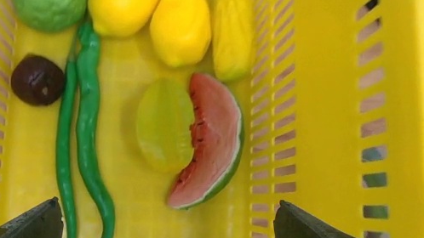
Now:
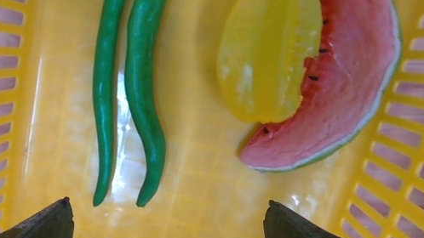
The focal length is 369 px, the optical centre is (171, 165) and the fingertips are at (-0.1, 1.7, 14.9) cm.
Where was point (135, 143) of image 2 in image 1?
[91, 210]
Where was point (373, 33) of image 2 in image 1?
[224, 107]
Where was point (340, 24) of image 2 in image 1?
[206, 107]
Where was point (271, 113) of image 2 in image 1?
[177, 161]
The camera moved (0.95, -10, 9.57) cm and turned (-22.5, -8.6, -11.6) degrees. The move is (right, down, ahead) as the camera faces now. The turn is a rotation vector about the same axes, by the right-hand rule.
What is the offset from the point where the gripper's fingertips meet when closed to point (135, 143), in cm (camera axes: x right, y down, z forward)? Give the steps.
In image 1: (91, 210)
Lens distortion: small
Without the rotation = (91, 210) rotated by (22.5, 8.6, 11.6) degrees = (154, 52)
Shift in y = 52 - 143 = -91 px
Pixels from centre = 52 - 165 = -113 px
Depth = (focal length * move down - pixels from centre * move ahead) / shift = (369 * (-10) - (-113) * 9.57) / (-91) = (-3690 - (-1081.41)) / (-91) = -2608.59 / (-91) = 28.7 cm
Right of the camera = (x - centre x) * depth / focal length = (135 - 171) * 28.7 / 369 = -2.8 cm
Down from the camera = (y - centre y) * depth / focal length = (143 - 165) * 28.7 / 369 = -1.7 cm
From the fingertips = (right, down, depth) - fingertips = (-2.8, -1.7, 28.7) - (-0.1, 1.7, 14.9) = (-2.7, -3.4, 13.8) cm
Between the fingers? no
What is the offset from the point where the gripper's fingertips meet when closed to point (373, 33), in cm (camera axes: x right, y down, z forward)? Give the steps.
In image 1: (224, 107)
Lens distortion: small
Without the rotation = (224, 107) rotated by (22.5, 8.6, 11.6) degrees = (325, -44)
Shift in y = -44 - 33 = -77 px
Pixels from centre = -44 - 165 = -209 px
Depth = (focal length * move down - pixels from centre * move ahead) / shift = (369 * (-10) - (-209) * 9.57) / (-77) = (-3690 - (-2000.13)) / (-77) = -1689.87 / (-77) = 21.9 cm
Right of the camera: about 12.1 cm
Down from the camera: about -8.0 cm
From the fingertips = (right, down, depth) - fingertips = (12.1, -8.0, 21.9) - (-0.1, 1.7, 14.9) = (12.2, -9.7, 7.0) cm
Between the fingers? no
